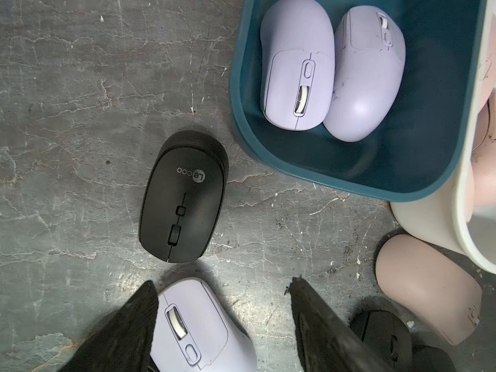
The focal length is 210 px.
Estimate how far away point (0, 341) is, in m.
0.16
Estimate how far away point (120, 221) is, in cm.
17.3
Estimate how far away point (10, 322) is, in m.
0.16
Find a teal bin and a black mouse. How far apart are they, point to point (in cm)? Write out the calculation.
Teal bin: pixel (397, 166), depth ≈ 16.9 cm
Black mouse: pixel (183, 200), depth ≈ 15.2 cm
Gap in the image plane ≈ 17.3 cm
Depth gap = 16.9 − 15.2 = 1.7 cm
Total distance = √(gap in the image plane² + depth gap²) = √(17.3² + 1.7²) = 17.4 cm
